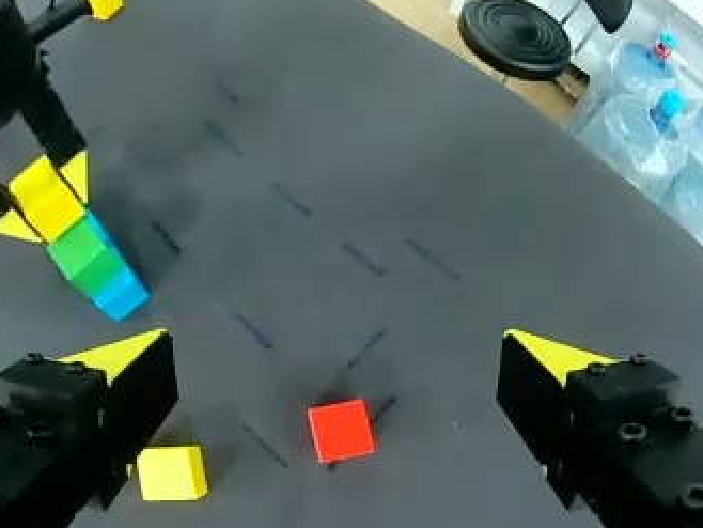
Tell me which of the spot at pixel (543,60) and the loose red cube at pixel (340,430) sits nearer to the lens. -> The loose red cube at pixel (340,430).
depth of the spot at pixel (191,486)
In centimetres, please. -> About 20.9 centimetres.
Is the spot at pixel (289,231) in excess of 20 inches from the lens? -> No.
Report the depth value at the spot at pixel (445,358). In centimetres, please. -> About 27.9 centimetres.
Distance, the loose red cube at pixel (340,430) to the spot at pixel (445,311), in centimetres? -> About 10.8 centimetres.
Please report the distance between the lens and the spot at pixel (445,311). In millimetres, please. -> About 291 millimetres.
